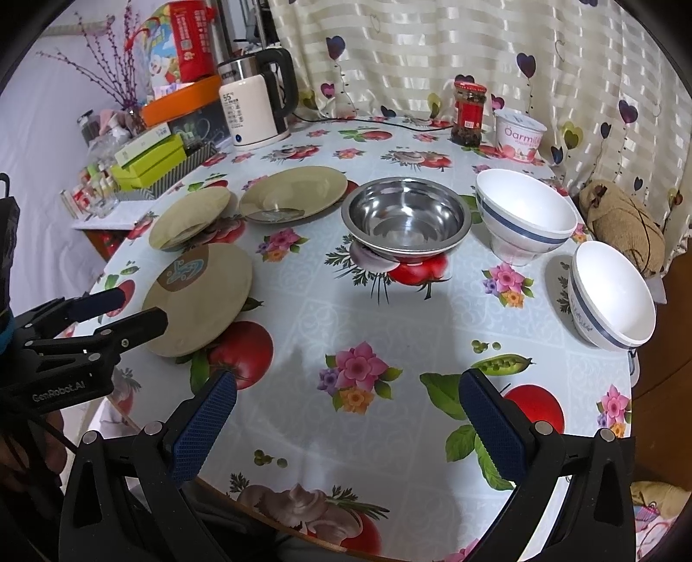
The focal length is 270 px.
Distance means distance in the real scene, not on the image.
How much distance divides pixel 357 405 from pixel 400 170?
342 mm

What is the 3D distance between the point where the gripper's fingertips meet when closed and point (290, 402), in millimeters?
81

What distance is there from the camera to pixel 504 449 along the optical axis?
63 millimetres

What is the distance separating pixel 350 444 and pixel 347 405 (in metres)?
0.029

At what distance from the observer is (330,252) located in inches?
10.81

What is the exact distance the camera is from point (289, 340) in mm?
216

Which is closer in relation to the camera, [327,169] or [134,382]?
[134,382]

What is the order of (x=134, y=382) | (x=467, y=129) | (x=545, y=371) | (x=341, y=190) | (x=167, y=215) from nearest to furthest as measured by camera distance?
1. (x=545, y=371)
2. (x=134, y=382)
3. (x=341, y=190)
4. (x=167, y=215)
5. (x=467, y=129)

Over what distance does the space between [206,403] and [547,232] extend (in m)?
0.246

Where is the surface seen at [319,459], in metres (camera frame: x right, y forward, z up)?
(-0.018, 0.155, -0.112)

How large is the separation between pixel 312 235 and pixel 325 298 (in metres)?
0.091

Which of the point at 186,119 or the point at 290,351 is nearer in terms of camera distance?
the point at 290,351

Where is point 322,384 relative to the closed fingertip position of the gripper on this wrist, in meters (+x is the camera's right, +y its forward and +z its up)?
(-0.018, 0.061, -0.031)

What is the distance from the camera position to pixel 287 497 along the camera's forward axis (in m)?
0.138

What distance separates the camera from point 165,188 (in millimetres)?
474

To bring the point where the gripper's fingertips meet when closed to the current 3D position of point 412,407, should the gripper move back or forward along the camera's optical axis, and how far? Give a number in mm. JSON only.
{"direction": "forward", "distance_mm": 42}

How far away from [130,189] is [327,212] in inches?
24.55

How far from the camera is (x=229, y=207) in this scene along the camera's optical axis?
14.35 inches

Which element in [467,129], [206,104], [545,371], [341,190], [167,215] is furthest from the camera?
[206,104]

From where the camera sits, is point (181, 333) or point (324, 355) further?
point (181, 333)

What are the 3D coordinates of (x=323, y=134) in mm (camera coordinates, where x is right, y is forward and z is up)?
(-50, 529, 366)

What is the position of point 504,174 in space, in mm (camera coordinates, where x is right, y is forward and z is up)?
(171, 229, 130)

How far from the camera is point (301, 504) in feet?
0.441

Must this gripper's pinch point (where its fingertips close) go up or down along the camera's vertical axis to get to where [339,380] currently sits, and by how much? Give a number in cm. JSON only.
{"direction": "down", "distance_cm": 2.8}

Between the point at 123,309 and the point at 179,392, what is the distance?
179 mm

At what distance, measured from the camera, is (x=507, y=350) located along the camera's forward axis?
7.30 inches

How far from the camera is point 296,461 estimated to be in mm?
155
